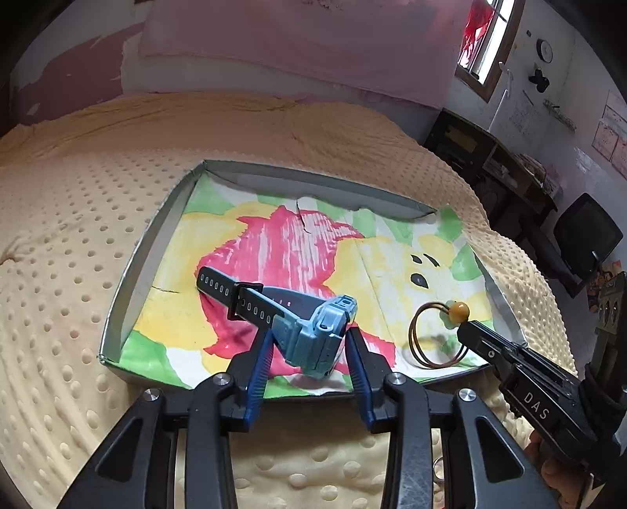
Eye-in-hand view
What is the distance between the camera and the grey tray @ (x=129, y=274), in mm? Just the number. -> 119
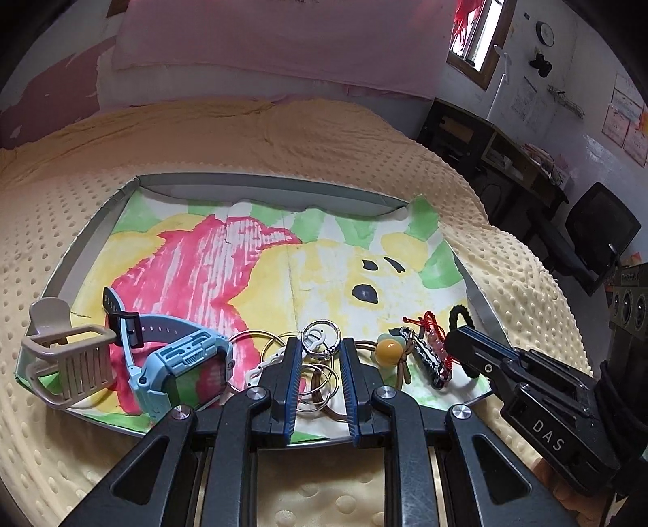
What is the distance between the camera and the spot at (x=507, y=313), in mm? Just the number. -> 213
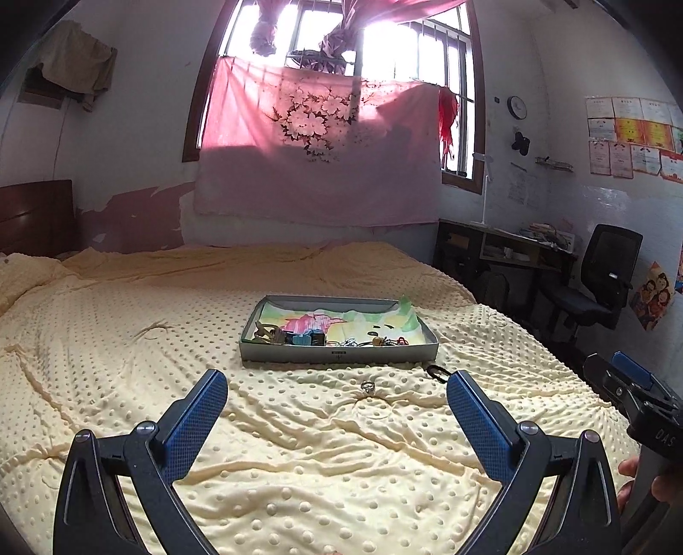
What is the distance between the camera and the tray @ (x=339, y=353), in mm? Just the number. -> 408
